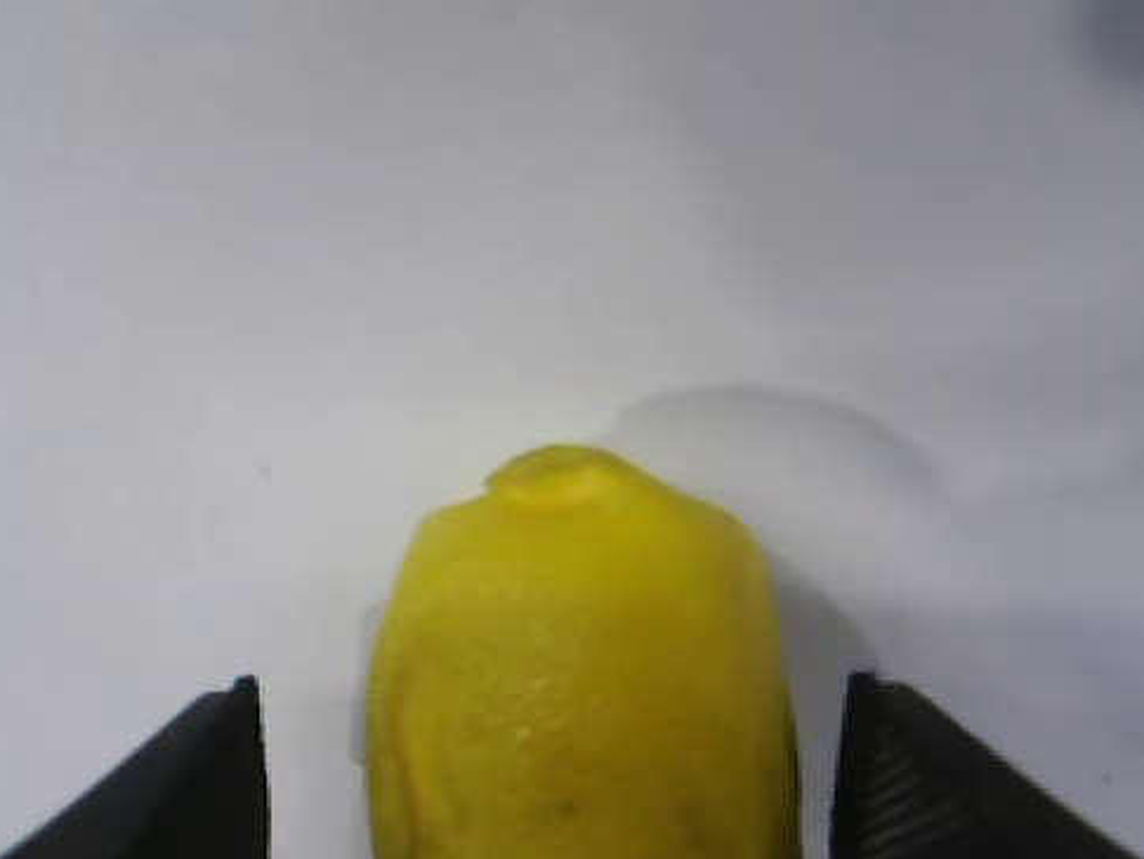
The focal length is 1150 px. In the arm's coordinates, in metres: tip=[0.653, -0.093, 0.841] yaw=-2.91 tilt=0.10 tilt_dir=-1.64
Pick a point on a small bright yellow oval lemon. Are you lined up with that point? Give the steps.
Small bright yellow oval lemon: at (579, 824)
Spot straight below the gripper: (548, 761)
Offset right in the image: about 0.001 m
Offset up in the image: about 0.008 m, after correcting for the viewing angle (in raw pixels, the point is below the landing spot)
Image right, in the arm's axes = (cos(yaw), sin(yaw)) = (cos(-2.91), sin(-2.91)) = (-0.973, -0.230)
Image up, in the arm's axes = (-sin(yaw), cos(yaw)) = (0.230, -0.973)
Move = offset right * image right + offset up * image up = 0.001 * (-0.973, -0.230) + 0.008 * (0.230, -0.973) = (0.001, -0.008) m
Goal = tip + move = (0.653, -0.093) + (0.001, -0.008) = (0.654, -0.101) m
Distance to move = sqrt(0.001^2 + (-0.008)^2) = 0.008 m
Lined up (within 0.02 m)? 0.008 < 0.02, so yes
